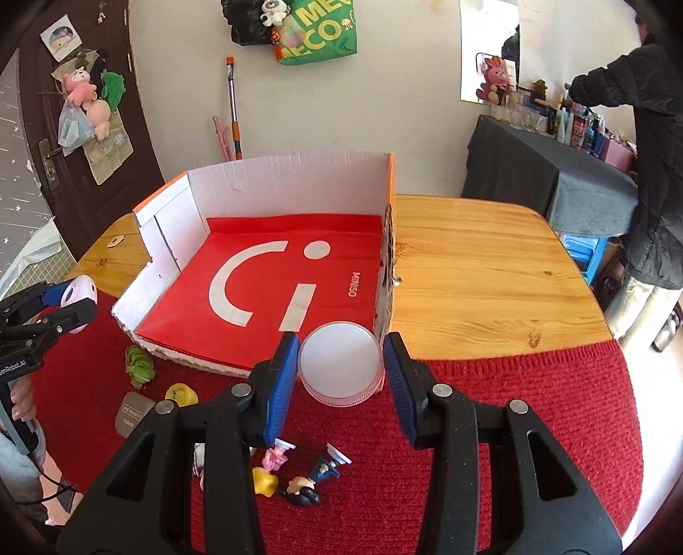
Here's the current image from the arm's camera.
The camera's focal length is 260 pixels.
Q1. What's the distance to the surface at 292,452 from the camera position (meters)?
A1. 0.154 metres.

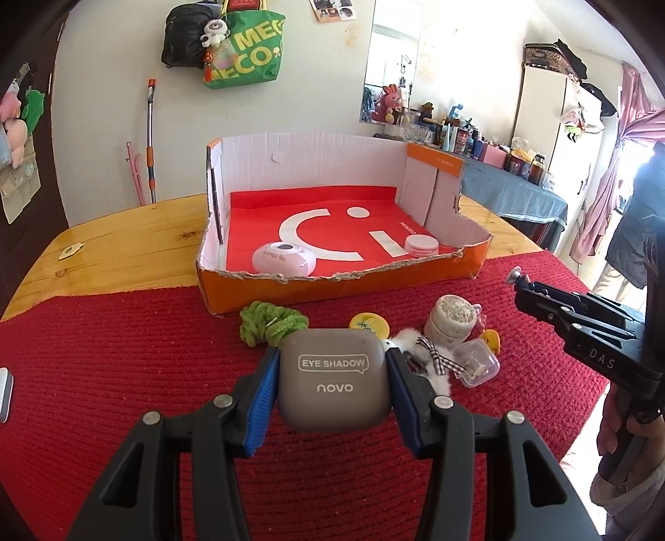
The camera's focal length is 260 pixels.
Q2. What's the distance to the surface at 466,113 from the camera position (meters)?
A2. 1.178 metres.

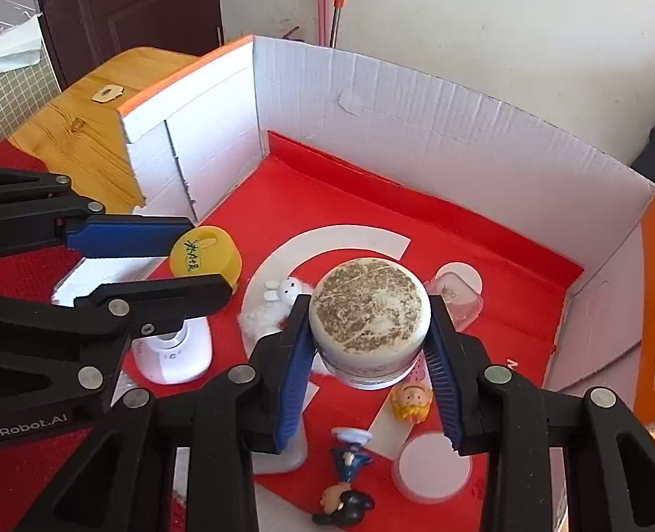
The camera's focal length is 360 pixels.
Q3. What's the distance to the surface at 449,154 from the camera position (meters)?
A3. 0.201 metres.

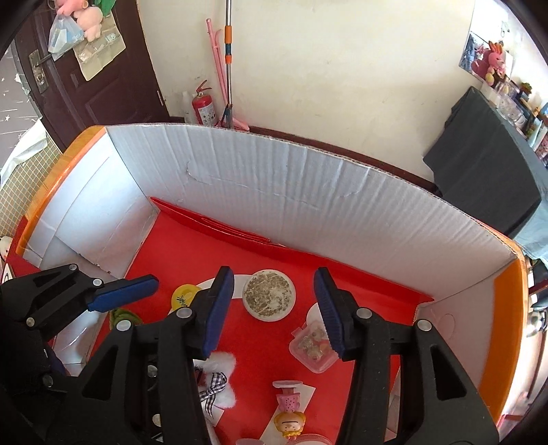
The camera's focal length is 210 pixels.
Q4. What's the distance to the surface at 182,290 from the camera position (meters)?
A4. 0.145 metres.

